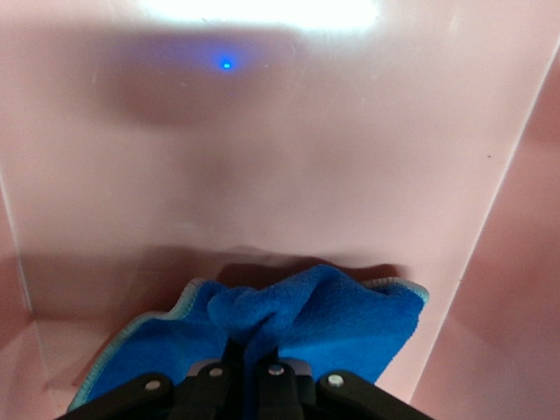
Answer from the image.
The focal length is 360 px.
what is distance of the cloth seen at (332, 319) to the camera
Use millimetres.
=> about 146 mm
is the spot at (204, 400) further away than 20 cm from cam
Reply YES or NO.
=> NO
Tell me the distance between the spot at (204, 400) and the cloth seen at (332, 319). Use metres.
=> about 0.07 m
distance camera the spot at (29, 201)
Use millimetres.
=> about 150 mm
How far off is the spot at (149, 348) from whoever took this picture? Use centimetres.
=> about 16 cm
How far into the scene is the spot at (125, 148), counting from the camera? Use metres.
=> about 0.14 m
